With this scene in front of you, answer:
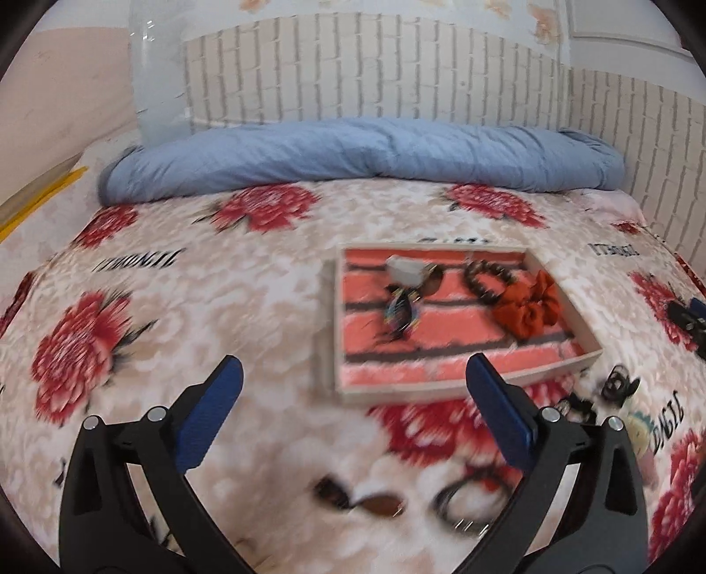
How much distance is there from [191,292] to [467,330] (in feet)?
1.26

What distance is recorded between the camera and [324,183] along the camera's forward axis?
0.70 meters

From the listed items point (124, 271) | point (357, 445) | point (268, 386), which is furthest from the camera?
point (124, 271)

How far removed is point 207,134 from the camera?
748mm

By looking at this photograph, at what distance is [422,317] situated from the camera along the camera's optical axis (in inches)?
12.69

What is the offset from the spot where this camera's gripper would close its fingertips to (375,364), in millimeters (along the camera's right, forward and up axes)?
(23, 141, -50)

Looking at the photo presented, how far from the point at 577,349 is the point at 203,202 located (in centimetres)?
86.0

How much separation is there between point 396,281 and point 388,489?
24.9 cm

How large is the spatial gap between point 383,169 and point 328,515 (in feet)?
2.43

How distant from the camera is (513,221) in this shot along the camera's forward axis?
534mm

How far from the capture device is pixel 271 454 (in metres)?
0.20

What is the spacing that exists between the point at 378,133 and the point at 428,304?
0.59 meters

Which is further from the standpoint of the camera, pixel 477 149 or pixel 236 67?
pixel 236 67

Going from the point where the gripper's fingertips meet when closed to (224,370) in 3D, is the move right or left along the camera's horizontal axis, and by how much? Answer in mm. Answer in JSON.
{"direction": "left", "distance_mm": 50}

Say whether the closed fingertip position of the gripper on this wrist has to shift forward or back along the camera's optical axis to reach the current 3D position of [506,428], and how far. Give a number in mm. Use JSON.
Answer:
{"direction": "back", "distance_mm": 61}

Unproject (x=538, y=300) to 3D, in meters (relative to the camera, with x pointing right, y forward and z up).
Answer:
(0.241, 0.295, -0.026)

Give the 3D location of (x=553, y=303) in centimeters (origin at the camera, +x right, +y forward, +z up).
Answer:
(25.8, 28.1, -2.9)

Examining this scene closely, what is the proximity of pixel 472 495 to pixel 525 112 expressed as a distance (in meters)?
1.46

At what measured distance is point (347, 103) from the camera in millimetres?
938

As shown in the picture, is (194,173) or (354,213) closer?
(354,213)

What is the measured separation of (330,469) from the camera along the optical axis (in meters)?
0.19

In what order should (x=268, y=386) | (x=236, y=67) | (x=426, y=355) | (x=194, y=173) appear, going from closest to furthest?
(x=268, y=386) → (x=426, y=355) → (x=194, y=173) → (x=236, y=67)

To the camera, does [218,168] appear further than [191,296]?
Yes

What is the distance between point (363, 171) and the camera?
708 mm

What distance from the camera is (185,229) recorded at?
0.52m

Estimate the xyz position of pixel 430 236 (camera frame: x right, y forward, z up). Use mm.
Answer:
(140, 472, 80)

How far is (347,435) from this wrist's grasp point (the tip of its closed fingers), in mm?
131
